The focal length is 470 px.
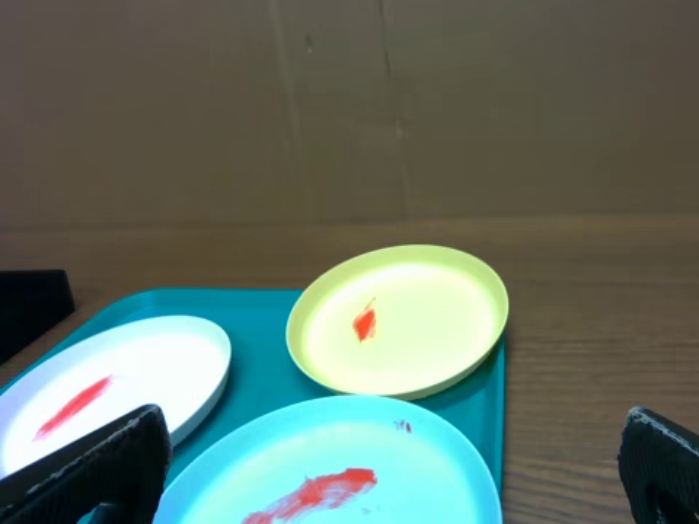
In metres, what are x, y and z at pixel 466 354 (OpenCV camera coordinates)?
(0.090, 0.070, 0.354)

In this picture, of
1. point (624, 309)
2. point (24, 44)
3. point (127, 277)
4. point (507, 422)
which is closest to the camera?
point (507, 422)

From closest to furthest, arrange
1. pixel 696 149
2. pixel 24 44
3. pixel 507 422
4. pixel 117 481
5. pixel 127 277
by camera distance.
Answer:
1. pixel 117 481
2. pixel 507 422
3. pixel 696 149
4. pixel 127 277
5. pixel 24 44

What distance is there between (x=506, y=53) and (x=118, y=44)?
533mm

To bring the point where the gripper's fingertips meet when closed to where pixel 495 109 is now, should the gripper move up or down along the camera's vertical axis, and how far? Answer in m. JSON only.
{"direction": "up", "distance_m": 0.220}

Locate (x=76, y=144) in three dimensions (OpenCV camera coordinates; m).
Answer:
(-0.437, -0.189, 0.798)

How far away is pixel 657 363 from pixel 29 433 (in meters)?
0.473

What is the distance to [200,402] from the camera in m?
0.378

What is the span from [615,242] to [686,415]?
25.1 cm

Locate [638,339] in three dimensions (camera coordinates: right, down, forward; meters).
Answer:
(0.224, 0.060, 0.346)

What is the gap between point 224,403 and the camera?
14.64 inches

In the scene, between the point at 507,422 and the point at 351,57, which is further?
the point at 351,57

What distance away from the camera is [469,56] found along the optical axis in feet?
1.783

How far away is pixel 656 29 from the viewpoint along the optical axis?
469 mm

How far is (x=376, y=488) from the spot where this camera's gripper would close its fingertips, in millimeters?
195

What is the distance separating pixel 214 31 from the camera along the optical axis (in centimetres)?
63.4

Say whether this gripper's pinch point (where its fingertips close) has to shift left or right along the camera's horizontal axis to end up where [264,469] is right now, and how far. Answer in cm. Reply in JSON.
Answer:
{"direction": "left", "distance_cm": 5.9}

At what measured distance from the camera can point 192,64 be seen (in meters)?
0.666

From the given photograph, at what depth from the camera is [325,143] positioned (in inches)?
25.79

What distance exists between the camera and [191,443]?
13.43 inches

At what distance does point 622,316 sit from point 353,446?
0.247 m

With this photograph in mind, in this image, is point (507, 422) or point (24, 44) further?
point (24, 44)

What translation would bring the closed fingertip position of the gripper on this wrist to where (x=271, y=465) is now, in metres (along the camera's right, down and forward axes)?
(-0.055, 0.090, 0.200)

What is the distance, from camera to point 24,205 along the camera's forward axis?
901 millimetres

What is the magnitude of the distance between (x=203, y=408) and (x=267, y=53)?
1.541 ft

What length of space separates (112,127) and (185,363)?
19.49 inches
